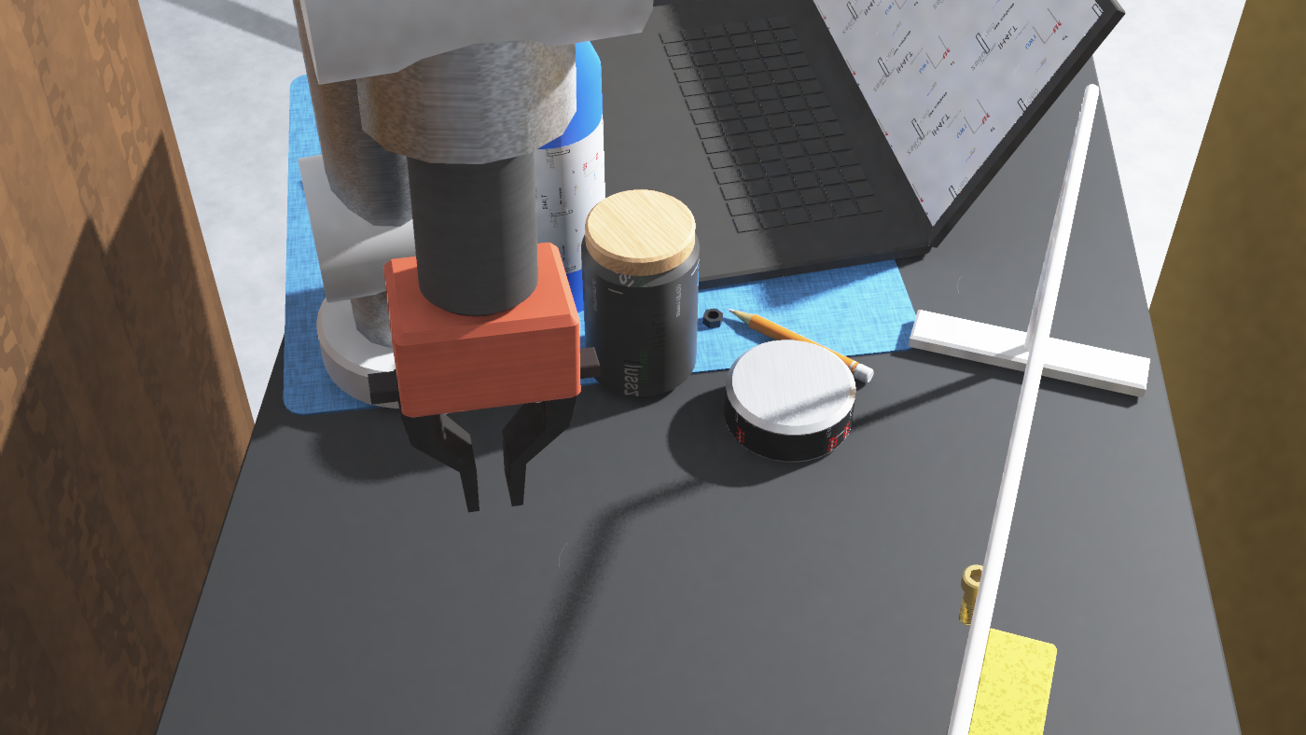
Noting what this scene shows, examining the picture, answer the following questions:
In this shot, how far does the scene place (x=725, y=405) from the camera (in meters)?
1.036

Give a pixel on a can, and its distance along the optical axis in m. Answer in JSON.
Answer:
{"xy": [789, 400], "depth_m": 1.013}

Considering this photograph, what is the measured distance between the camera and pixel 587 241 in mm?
990

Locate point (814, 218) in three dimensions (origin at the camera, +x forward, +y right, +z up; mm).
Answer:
(1168, 120, 111)

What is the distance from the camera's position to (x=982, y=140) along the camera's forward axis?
3.681 ft

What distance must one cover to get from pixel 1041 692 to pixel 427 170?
39.6 centimetres

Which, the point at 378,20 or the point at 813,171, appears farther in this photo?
the point at 813,171

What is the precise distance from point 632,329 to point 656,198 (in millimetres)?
86

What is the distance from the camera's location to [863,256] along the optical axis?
1144mm

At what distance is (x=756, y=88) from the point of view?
50.49 inches

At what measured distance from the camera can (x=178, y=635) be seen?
1.682 m

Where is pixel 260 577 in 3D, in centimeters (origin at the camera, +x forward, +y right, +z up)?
(95.9, -23.9, -12.8)

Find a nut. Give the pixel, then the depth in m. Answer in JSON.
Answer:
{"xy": [713, 314], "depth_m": 1.112}

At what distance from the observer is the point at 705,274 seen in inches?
44.38

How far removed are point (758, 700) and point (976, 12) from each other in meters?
0.551

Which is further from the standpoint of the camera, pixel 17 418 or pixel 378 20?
pixel 17 418

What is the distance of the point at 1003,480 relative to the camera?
28.09 inches

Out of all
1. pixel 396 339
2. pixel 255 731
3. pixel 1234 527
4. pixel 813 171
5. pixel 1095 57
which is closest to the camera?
pixel 396 339

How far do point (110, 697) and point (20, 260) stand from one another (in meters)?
0.463
